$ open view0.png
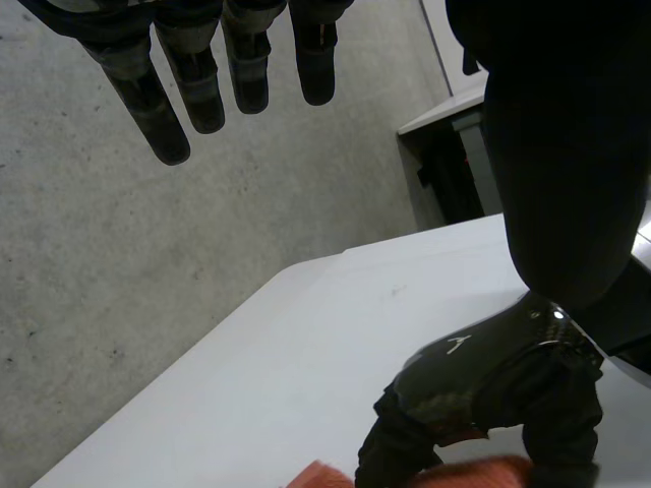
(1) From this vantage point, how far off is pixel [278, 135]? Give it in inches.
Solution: 41.8
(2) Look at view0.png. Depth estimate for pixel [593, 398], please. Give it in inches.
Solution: 7.0
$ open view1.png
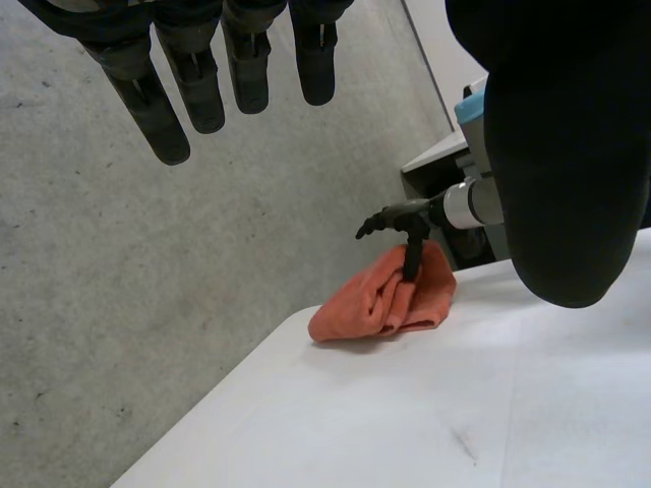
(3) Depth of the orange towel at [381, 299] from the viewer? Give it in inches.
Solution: 22.8
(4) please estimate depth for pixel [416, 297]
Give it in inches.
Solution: 24.5
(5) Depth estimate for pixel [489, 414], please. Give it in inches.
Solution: 14.7
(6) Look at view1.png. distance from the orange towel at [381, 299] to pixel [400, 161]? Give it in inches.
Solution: 51.3
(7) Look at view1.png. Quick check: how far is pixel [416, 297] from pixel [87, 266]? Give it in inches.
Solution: 20.5
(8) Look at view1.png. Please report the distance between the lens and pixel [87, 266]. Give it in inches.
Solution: 24.6
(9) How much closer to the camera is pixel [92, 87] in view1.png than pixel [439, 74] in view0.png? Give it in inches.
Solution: 70.3
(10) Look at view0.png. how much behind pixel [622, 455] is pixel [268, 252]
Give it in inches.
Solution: 27.8
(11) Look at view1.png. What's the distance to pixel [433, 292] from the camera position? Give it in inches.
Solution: 24.7
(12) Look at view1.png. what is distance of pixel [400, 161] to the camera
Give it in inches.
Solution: 69.8
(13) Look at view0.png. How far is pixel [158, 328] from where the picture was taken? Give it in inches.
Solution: 27.2
